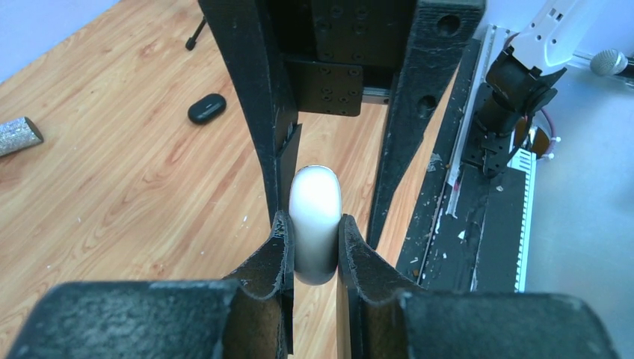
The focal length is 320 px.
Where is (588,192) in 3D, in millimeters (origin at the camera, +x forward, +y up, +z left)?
(508, -16, -421)

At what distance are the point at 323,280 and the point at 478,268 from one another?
365 mm

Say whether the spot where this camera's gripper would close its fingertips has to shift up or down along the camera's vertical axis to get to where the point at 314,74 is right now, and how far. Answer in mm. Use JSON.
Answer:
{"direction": "up", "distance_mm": 71}

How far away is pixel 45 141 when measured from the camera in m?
0.484

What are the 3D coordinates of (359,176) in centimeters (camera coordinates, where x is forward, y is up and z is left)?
(49.4, 1.0, -5.6)

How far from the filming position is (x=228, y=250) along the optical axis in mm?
420

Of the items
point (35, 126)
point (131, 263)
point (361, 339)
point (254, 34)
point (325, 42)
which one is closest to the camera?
point (361, 339)

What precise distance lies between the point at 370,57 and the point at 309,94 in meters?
0.045

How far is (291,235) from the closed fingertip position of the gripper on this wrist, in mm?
37

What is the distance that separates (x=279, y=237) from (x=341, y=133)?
439 mm

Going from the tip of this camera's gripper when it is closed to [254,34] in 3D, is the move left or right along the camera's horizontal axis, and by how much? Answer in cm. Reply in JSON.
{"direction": "left", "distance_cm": 2.3}

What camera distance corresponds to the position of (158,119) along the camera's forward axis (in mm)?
521

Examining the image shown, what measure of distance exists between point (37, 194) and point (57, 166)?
4.7 cm

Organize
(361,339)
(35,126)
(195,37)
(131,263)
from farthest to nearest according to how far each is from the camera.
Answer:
1. (195,37)
2. (35,126)
3. (131,263)
4. (361,339)

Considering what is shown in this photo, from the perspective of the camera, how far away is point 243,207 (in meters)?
0.453

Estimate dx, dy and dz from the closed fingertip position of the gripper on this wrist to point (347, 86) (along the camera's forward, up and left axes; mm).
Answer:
(15, 66, -14)

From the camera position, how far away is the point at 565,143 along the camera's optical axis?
1.831 feet

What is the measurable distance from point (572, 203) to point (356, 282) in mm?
567

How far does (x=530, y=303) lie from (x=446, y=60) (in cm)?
10.1

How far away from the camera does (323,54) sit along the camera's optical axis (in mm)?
145

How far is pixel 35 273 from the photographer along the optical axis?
38.9cm

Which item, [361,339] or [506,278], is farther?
[506,278]

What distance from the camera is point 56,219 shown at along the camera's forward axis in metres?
0.424

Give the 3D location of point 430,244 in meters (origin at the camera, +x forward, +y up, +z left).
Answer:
(0.447, -0.086, -0.149)

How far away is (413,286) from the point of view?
0.074 meters

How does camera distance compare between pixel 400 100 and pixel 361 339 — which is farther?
pixel 400 100

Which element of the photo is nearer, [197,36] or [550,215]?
[550,215]
